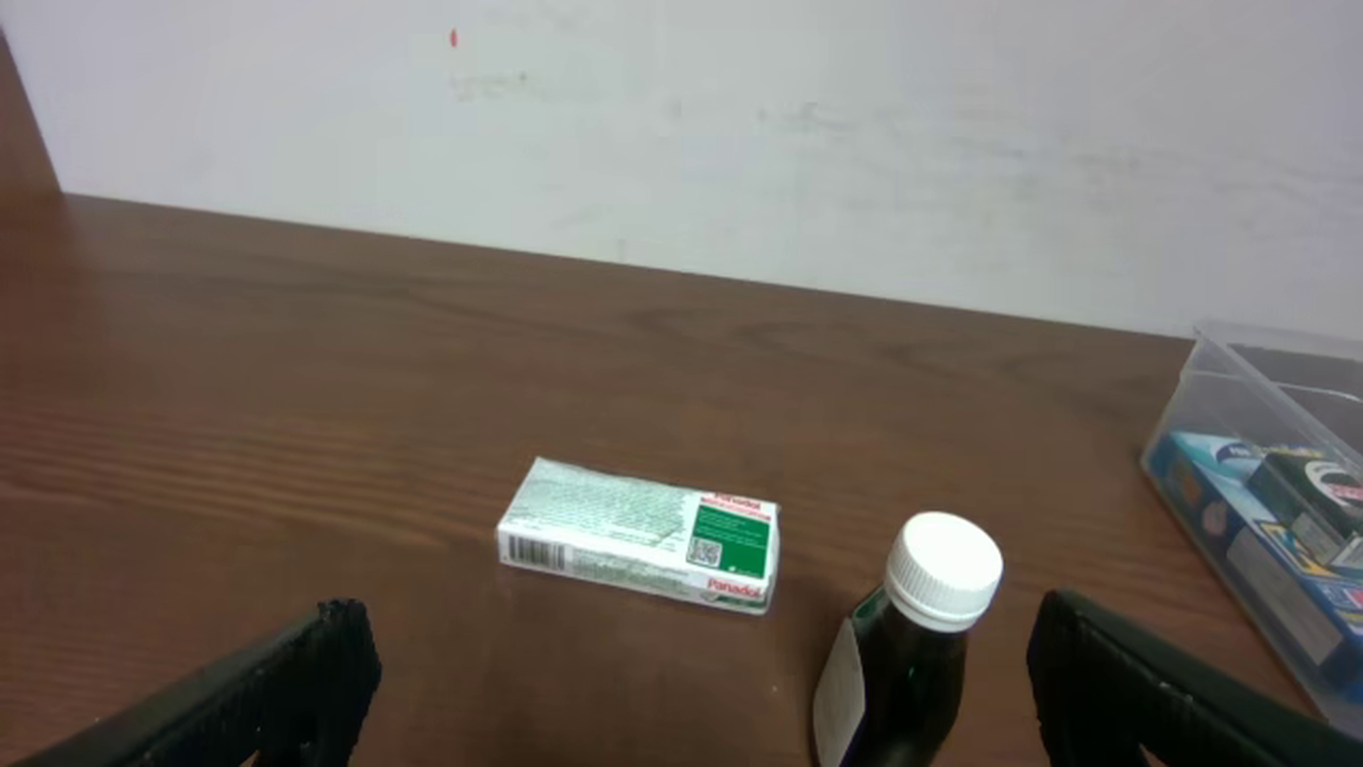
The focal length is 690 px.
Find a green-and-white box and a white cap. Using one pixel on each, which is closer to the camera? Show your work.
Green-and-white box: at (646, 535), depth ~ 30.4 cm
White cap: at (944, 572), depth ~ 19.3 cm
Compare the depths: 19.3 < 30.4
Answer: white cap
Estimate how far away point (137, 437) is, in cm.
36.0
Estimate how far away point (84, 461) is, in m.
0.340
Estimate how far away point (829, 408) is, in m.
0.461
